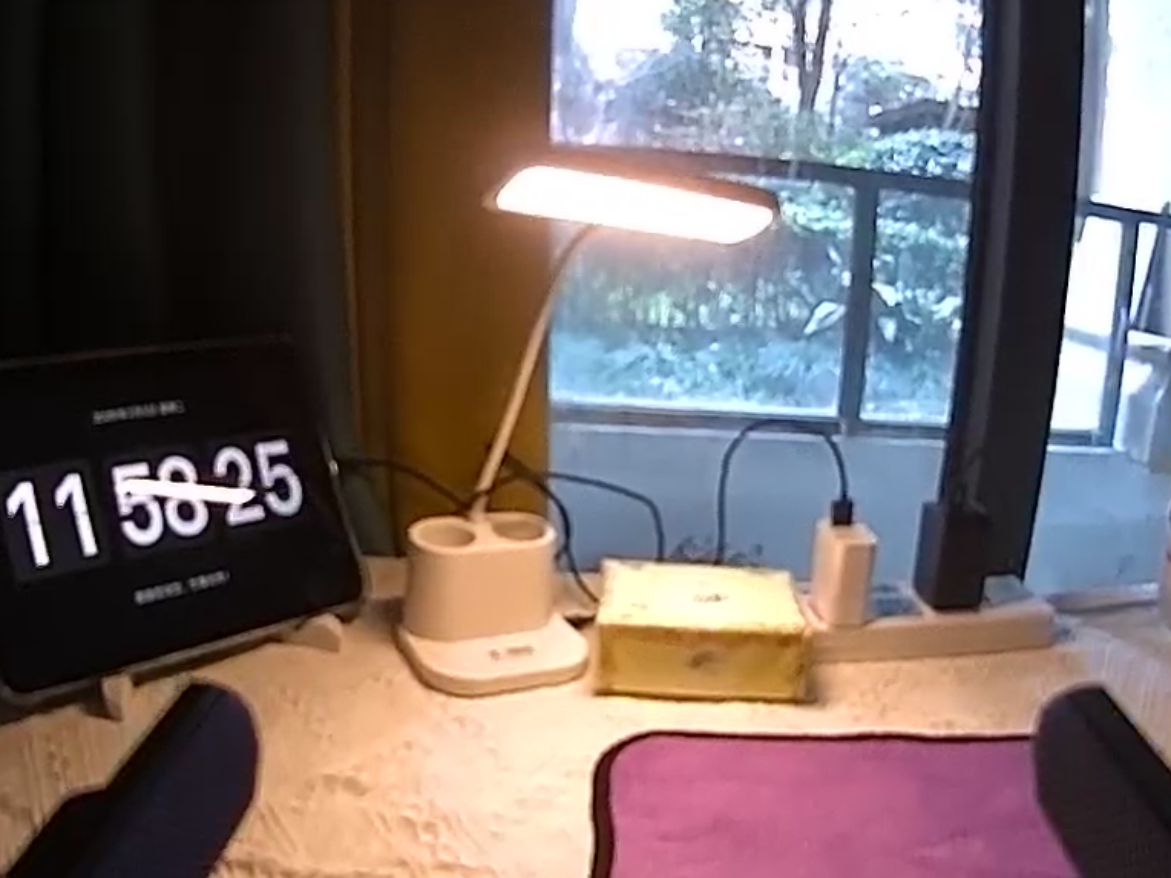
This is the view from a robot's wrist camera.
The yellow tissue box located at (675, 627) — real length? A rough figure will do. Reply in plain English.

Based on the photo, the length of the yellow tissue box located at (675, 627) is estimated at 0.12m.

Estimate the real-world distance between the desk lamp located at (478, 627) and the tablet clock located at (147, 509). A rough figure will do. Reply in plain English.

Measured point to point, the desk lamp located at (478, 627) and the tablet clock located at (147, 509) are 0.20m apart.

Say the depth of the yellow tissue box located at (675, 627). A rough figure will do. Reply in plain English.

The distance between the camera and the yellow tissue box located at (675, 627) comes out to 0.50m.

